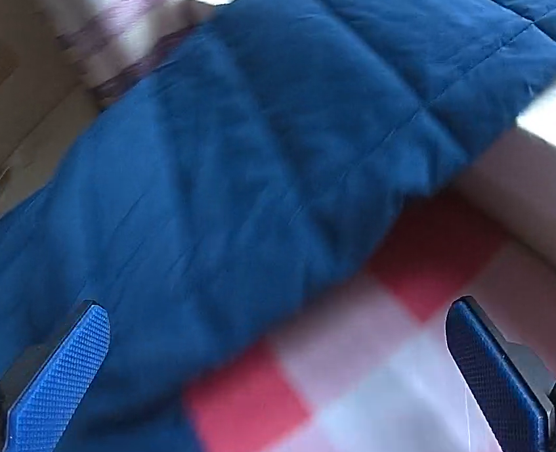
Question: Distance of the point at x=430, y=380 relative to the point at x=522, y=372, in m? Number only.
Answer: 0.070

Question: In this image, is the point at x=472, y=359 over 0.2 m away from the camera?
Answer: No

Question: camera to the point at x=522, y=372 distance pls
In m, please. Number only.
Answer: 0.072

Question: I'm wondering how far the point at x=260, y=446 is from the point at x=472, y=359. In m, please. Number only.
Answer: 0.099

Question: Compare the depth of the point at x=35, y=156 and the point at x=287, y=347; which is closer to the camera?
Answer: point at x=287, y=347

